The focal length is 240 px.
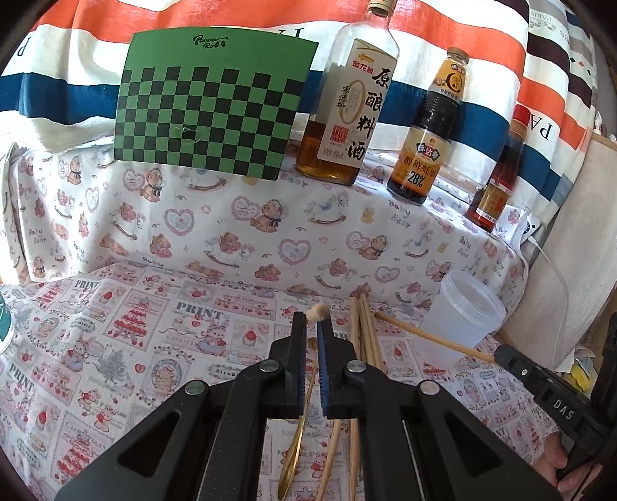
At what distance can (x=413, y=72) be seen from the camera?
0.23m

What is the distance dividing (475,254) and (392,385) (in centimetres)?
33.9

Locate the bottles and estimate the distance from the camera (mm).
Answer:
(350,102), 202 mm

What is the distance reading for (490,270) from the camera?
34.0 cm

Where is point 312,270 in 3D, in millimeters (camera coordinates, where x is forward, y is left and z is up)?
(285, -4, -24)

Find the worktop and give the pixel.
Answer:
(115, 347)

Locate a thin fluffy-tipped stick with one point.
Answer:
[318, 310]

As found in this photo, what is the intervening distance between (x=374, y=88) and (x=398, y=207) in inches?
5.42

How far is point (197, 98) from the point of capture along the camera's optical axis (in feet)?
0.50

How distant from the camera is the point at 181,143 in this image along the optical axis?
0.570 ft

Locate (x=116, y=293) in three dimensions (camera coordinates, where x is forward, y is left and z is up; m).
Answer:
(0.206, 0.220, -0.047)

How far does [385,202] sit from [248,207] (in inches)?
5.90

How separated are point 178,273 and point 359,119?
0.27m

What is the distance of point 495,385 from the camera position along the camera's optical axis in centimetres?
22.8

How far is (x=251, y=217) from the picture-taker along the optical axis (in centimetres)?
24.0

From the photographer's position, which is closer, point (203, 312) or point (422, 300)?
point (203, 312)

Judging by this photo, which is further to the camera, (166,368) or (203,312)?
(203,312)

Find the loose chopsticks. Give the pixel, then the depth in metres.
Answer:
(366, 328), 0.267 metres

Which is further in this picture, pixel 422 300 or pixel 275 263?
pixel 422 300

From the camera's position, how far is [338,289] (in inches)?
12.18

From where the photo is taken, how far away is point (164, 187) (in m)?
0.21
